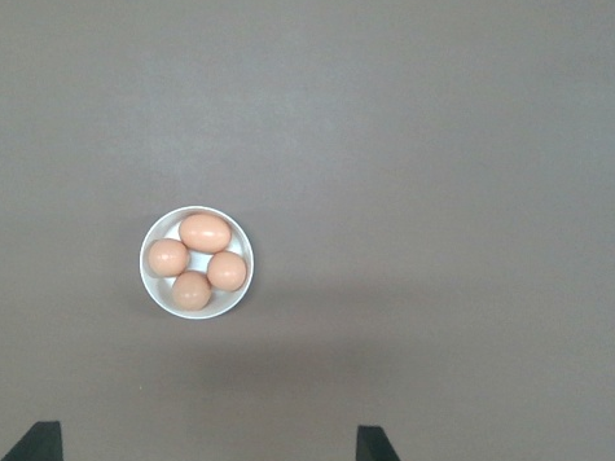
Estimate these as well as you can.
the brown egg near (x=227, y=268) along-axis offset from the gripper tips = 0.36 m
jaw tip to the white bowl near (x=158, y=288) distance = 0.39 m
